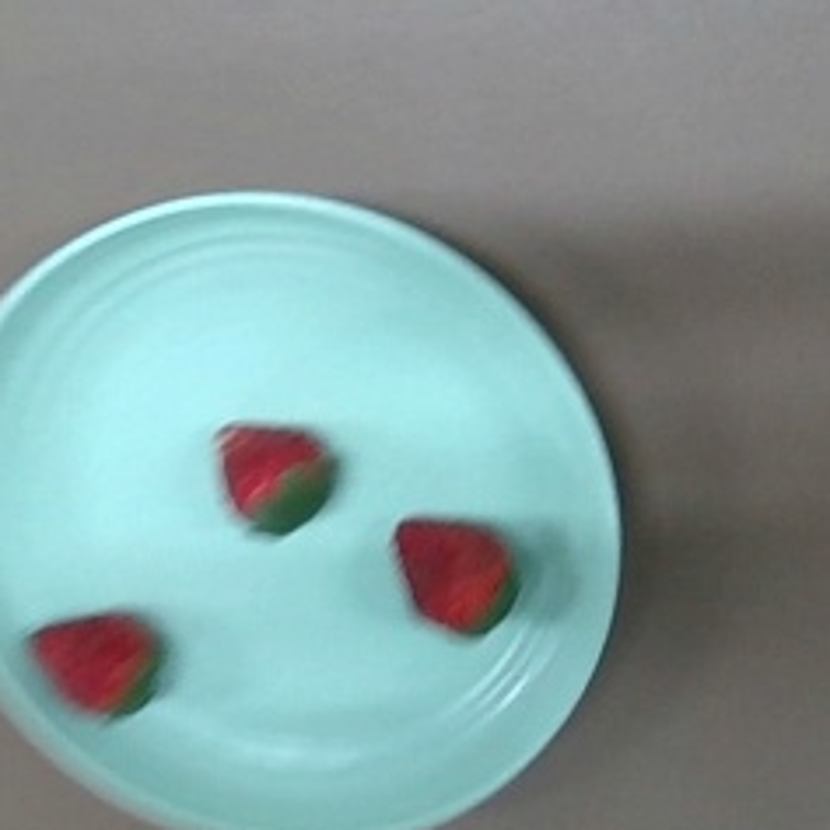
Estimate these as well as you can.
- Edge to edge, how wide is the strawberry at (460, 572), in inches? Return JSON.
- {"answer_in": 1.2}
